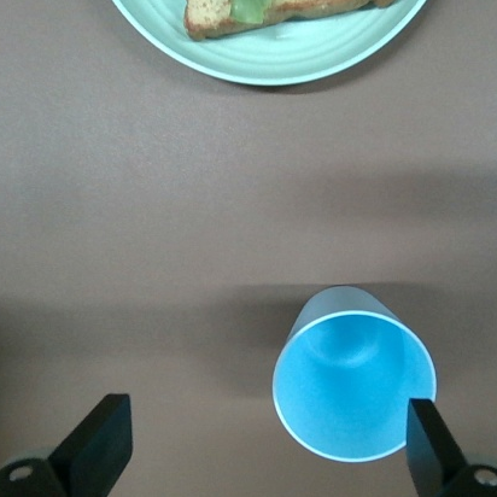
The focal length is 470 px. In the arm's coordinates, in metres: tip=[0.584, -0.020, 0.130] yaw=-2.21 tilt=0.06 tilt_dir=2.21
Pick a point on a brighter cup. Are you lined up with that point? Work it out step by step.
Brighter cup: at (350, 368)
Spot straight below the gripper: (287, 312)
Offset right in the picture ≈ 0.040 m
Offset up in the picture ≈ -0.037 m
Picture right, in the arm's axes = (cos(yaw), sin(yaw)) = (cos(-2.21), sin(-2.21)) = (-0.597, -0.803)
Picture up, in the arm's axes = (-sin(yaw), cos(yaw)) = (0.803, -0.597)
Move = offset right × picture right + offset up × picture up = 0.040 × (-0.597, -0.803) + (-0.037) × (0.803, -0.597) = (-0.054, -0.010) m
New position = tip + move = (0.584, -0.020) + (-0.054, -0.010) = (0.530, -0.030) m
Distance to move = √((-0.054)² + (-0.010)²) = 0.055 m
Lined up (within 0.02 m)? 0.055 ≥ 0.02, so no
